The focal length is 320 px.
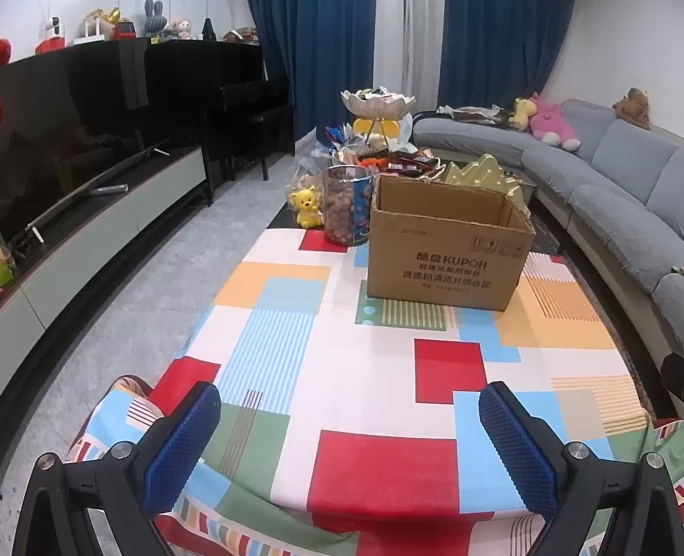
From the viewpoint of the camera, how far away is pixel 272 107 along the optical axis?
7.529 feet

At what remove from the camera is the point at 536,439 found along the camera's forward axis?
0.067 m

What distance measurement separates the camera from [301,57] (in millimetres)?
2240

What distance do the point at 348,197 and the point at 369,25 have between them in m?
2.428

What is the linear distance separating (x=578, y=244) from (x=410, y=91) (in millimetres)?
1906

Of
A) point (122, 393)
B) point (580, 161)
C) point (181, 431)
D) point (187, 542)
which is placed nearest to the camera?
point (181, 431)

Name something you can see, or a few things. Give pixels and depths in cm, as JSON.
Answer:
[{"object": "tablecloth", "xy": [354, 351], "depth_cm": 41.2}]

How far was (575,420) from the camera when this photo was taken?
0.295 m

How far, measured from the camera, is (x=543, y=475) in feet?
0.184

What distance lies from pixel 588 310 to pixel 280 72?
2944mm

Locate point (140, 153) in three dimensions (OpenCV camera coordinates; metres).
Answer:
(-1.144, -0.719, 1.436)

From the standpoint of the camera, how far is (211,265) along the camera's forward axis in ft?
4.312

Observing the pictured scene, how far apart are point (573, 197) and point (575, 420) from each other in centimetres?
130.3

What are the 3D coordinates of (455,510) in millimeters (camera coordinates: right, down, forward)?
(111, 227, 234)

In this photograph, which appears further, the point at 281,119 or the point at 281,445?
the point at 281,119

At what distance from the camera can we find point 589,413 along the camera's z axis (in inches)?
11.82

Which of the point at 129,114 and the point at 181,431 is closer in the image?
the point at 181,431

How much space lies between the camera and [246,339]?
429 mm
